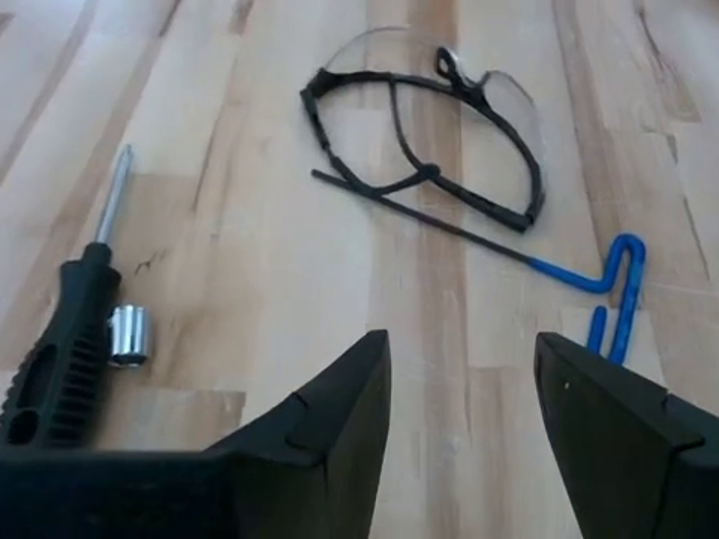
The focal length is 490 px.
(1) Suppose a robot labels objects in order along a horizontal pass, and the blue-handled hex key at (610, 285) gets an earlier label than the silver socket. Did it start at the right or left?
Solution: Right
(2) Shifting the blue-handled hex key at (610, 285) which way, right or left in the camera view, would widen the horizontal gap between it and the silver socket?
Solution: Right
